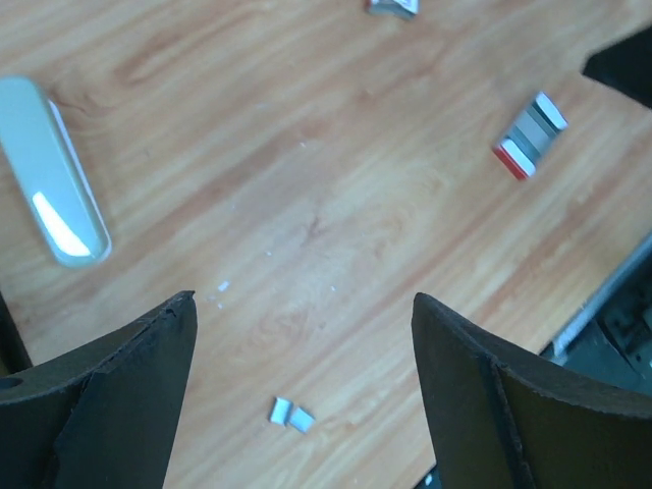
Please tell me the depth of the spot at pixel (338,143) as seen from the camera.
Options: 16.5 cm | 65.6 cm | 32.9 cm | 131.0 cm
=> 32.9 cm
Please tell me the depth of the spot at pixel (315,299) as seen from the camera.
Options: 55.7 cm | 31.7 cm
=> 31.7 cm
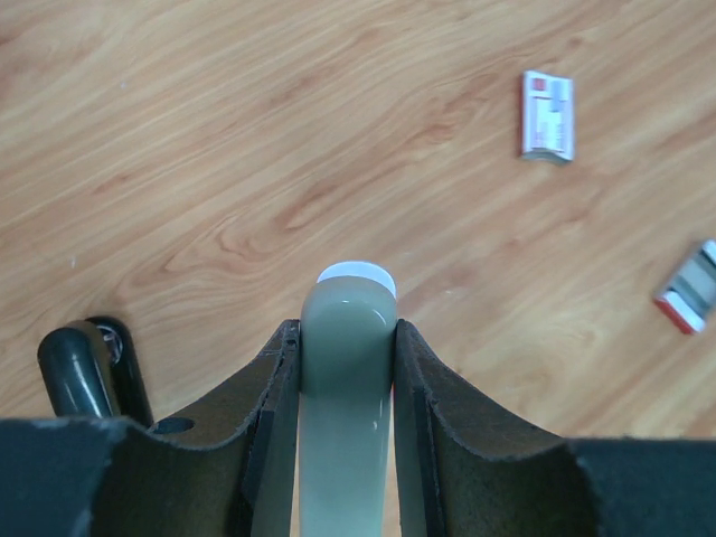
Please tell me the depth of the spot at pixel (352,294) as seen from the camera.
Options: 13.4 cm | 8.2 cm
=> 13.4 cm
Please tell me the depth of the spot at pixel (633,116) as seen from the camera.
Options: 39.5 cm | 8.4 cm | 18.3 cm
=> 39.5 cm
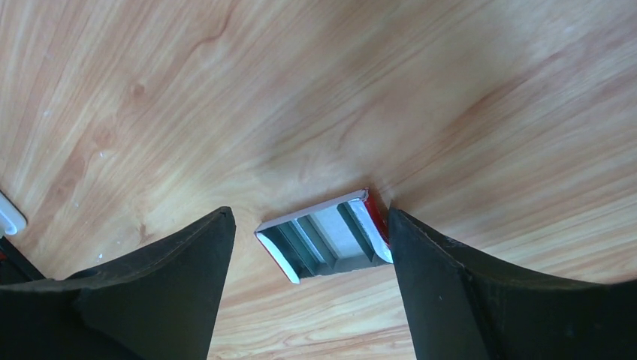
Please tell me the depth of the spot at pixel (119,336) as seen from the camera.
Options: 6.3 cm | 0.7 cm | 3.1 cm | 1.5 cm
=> 6.3 cm
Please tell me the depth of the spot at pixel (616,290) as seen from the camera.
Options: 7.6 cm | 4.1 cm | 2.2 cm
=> 4.1 cm
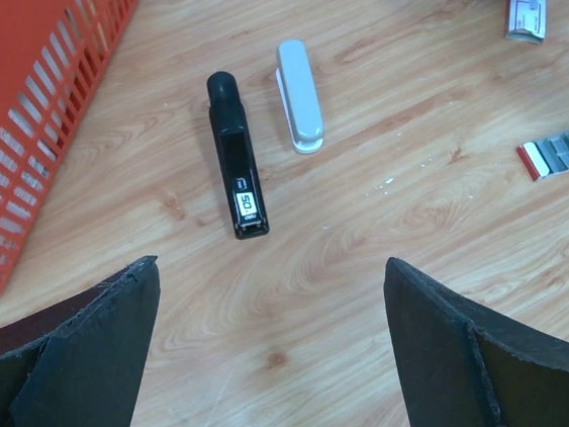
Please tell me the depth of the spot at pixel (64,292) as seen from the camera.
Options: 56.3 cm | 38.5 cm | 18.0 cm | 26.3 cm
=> 38.5 cm
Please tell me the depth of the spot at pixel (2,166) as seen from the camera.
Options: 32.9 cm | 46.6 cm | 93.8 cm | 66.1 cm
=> 32.9 cm
